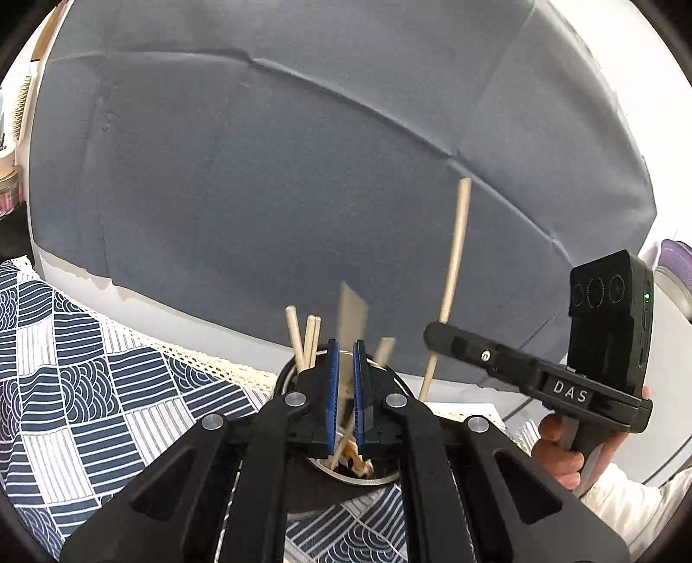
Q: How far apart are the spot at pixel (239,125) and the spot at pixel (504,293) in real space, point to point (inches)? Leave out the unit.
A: 15.1
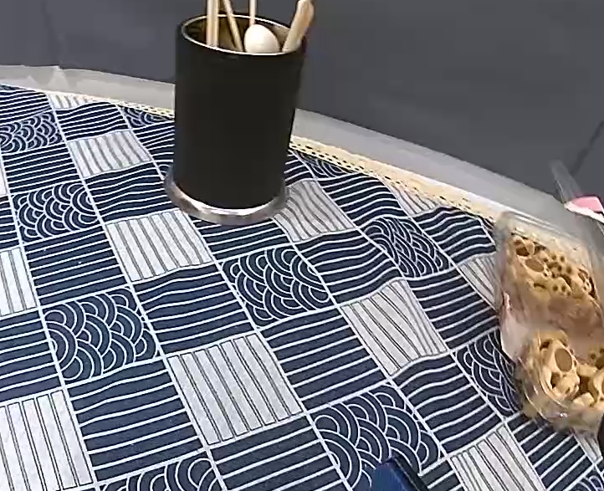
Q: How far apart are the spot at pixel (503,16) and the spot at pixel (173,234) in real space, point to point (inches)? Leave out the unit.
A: 16.4
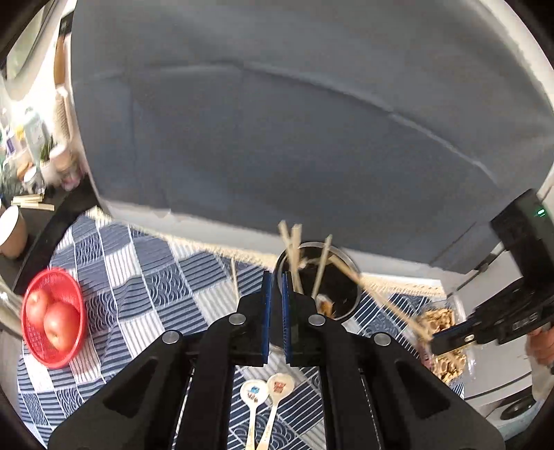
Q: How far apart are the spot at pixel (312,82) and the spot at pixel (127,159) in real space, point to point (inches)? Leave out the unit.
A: 14.1
